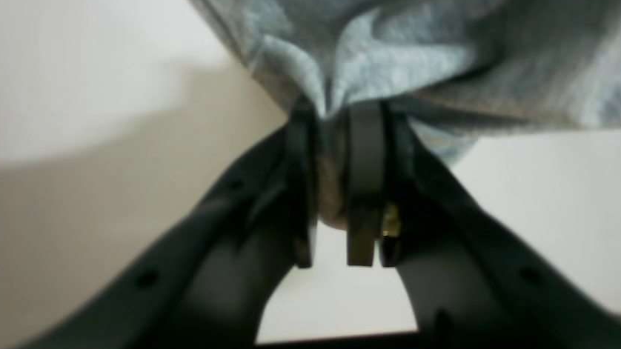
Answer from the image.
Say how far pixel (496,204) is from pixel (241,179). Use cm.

9 centimeters

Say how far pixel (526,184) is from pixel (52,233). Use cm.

19 centimeters

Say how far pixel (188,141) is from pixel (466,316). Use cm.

11 centimeters

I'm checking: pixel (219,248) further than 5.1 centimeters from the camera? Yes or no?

yes

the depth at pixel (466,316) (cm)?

7 centimeters

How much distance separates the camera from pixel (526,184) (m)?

0.13 meters

